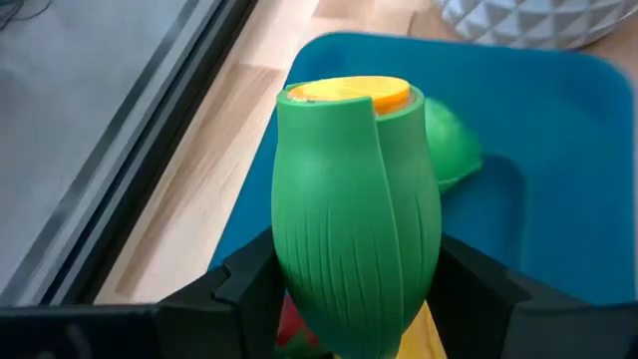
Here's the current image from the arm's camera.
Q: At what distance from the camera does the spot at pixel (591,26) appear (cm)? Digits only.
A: 17.6
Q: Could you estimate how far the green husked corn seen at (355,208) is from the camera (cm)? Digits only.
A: 6.7
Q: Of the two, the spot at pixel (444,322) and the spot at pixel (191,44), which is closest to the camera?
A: spot at pixel (444,322)
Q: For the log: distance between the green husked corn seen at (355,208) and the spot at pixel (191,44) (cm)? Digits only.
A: 23.6
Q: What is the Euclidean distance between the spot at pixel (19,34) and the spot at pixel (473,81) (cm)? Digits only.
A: 264.5
